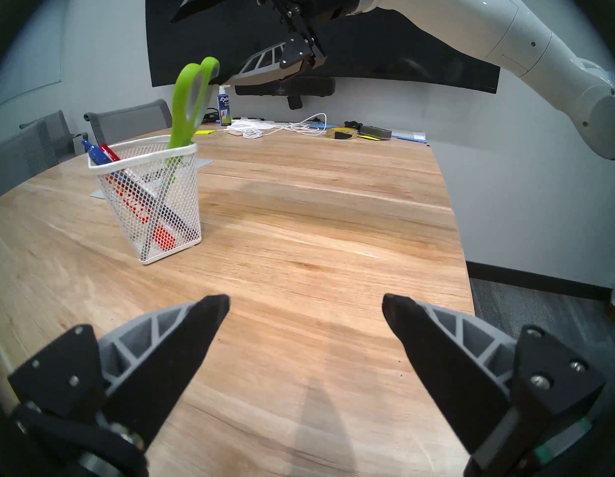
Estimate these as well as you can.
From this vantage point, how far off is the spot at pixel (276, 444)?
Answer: 11.6 cm
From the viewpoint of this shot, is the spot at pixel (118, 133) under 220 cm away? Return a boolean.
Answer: True
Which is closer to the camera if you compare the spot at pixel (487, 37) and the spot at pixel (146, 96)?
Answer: The spot at pixel (487, 37)
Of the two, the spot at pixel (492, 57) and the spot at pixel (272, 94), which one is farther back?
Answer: The spot at pixel (272, 94)
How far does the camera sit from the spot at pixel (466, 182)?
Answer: 107.2 cm
